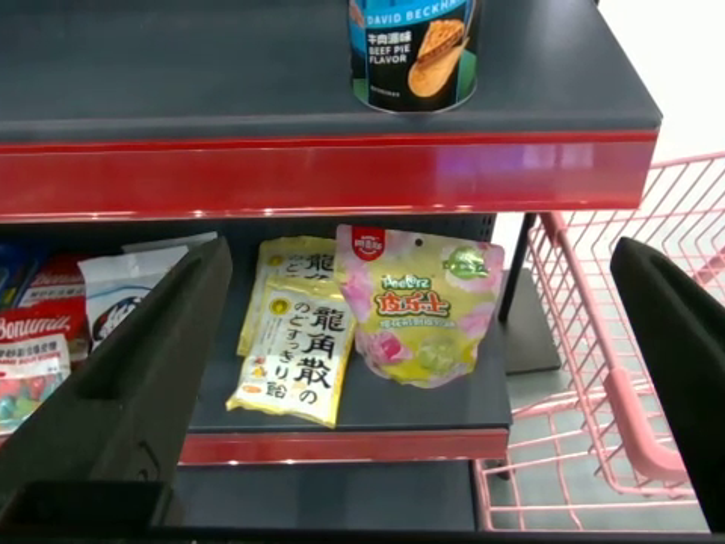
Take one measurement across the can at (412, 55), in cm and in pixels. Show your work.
True size: about 6.2 cm
Endpoints: (351, 55), (476, 55)
Size in the image = 476 - 351 = 125 px
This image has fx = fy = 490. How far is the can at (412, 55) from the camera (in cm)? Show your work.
Depth = focal length * true size / size in the image = 490 * 6.2 / 125 = 24.3 cm
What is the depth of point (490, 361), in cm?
63.8
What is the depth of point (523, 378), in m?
1.10
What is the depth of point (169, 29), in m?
0.33
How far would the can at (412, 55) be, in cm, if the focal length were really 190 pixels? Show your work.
Depth = focal length * true size / size in the image = 190 * 6.2 / 125 = 9.4 cm
